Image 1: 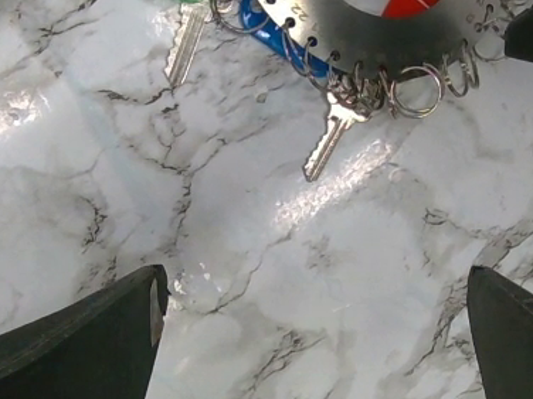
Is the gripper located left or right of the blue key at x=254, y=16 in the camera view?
right
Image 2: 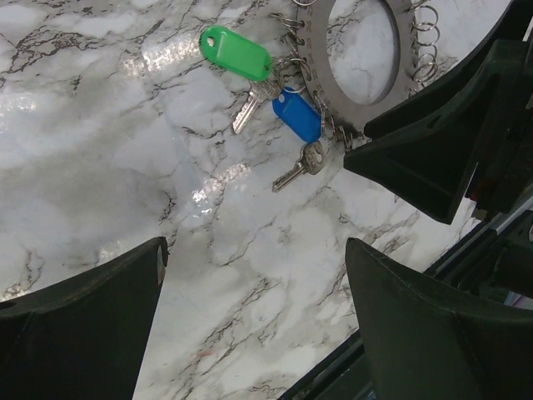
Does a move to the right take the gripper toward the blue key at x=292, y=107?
yes
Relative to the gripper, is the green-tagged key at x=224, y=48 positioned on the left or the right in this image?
left
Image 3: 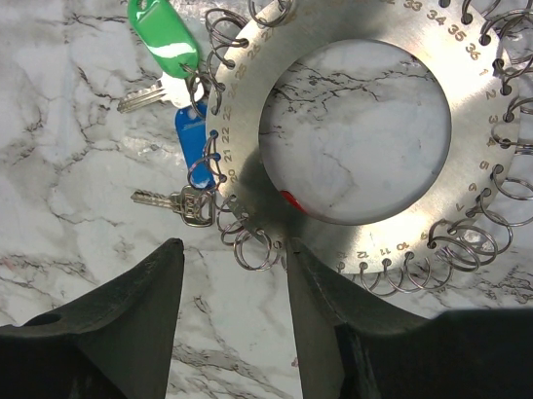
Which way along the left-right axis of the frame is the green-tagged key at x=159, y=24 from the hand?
left
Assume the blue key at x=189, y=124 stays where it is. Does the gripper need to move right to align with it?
no
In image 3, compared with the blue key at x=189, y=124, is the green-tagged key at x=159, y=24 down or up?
up
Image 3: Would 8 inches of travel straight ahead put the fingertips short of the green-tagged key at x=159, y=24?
no
